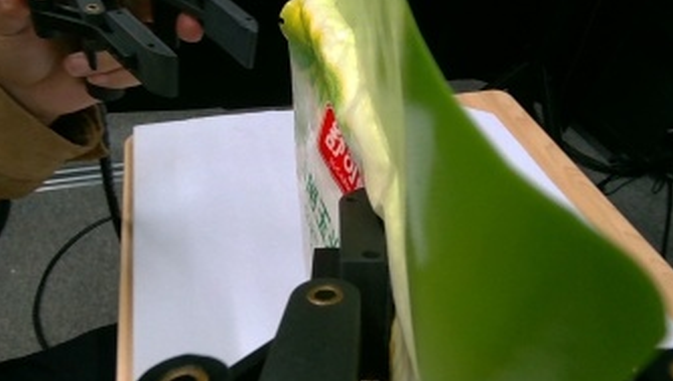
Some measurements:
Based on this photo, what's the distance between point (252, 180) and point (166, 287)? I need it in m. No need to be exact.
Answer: 0.16
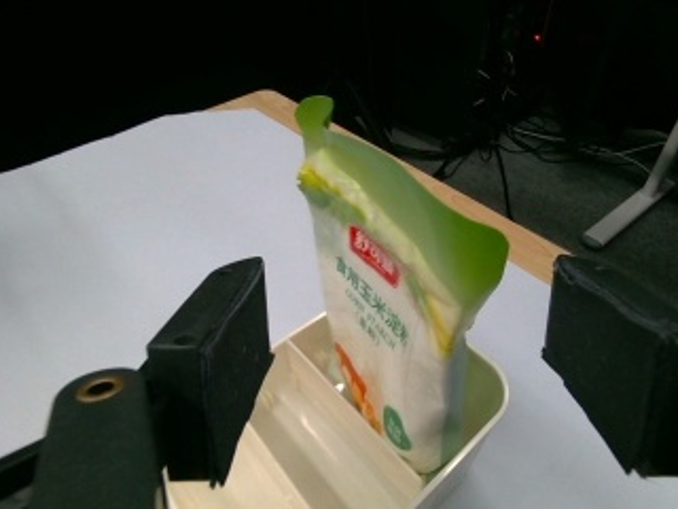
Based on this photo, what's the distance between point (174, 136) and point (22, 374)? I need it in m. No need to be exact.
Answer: 0.36
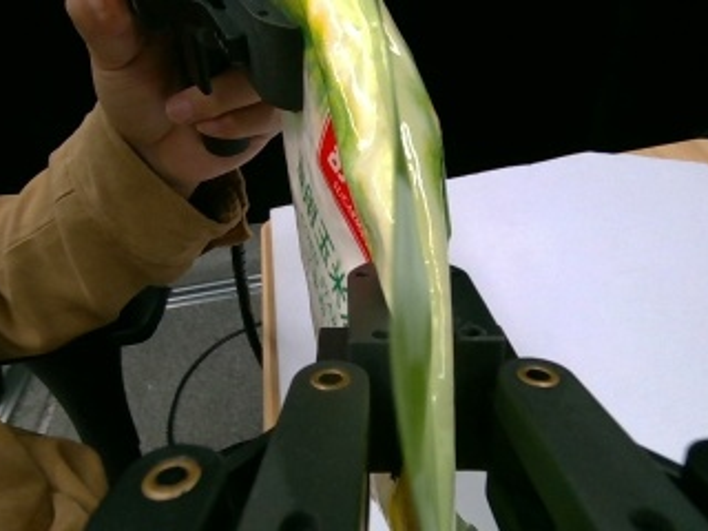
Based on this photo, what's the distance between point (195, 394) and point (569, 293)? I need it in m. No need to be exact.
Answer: 1.04
